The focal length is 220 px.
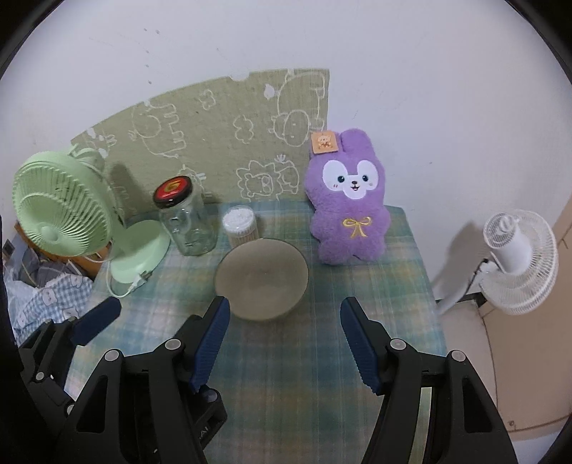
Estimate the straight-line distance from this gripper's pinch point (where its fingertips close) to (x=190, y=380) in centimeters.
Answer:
7.6

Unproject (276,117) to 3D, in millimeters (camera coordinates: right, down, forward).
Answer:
(-13, -213, 327)

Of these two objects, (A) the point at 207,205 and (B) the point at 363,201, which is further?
(A) the point at 207,205

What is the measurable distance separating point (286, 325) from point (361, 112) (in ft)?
1.194

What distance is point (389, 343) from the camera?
74 mm

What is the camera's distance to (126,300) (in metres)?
0.343

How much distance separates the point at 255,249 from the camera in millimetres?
321

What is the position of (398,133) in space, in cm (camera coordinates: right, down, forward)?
(20.9, -20.3, 32.7)

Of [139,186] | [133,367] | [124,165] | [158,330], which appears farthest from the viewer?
[139,186]

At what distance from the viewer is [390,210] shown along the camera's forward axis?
17.33 inches

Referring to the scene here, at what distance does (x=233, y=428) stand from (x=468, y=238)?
2.573ft

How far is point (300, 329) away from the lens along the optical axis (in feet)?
0.982

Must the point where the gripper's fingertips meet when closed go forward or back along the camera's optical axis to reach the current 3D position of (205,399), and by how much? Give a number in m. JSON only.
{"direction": "back", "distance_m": 0.062}

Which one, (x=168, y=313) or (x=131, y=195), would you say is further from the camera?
(x=131, y=195)

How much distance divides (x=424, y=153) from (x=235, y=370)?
0.506 m

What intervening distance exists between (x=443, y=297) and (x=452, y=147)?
843mm

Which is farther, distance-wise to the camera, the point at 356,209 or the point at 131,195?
the point at 131,195

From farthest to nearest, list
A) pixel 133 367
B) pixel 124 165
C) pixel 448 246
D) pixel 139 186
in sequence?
pixel 448 246
pixel 139 186
pixel 124 165
pixel 133 367

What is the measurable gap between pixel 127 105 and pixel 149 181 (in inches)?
7.45

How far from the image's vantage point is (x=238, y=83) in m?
0.276

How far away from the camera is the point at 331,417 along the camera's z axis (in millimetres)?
214

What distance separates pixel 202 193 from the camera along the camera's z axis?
45.5 cm

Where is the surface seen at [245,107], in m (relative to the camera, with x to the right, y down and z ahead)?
(-0.065, -0.228, 0.312)

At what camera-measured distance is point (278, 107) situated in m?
0.312

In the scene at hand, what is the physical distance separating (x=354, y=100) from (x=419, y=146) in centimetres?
16.2

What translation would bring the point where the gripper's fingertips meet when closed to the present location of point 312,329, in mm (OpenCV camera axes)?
(39, 85, 170)

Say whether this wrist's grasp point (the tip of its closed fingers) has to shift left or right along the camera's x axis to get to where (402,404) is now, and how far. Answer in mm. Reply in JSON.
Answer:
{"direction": "right", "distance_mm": 34}
